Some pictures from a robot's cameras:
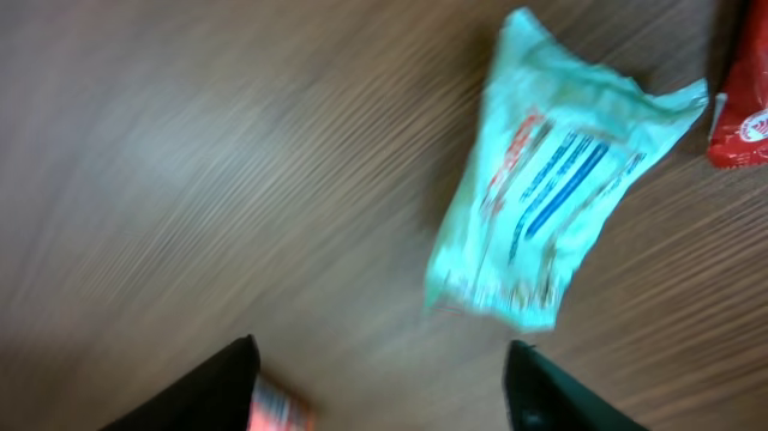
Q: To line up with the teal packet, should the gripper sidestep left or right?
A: right
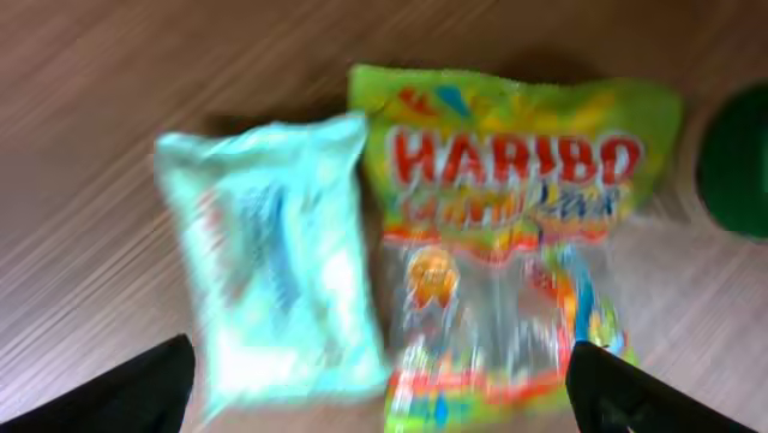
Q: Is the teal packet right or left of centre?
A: left
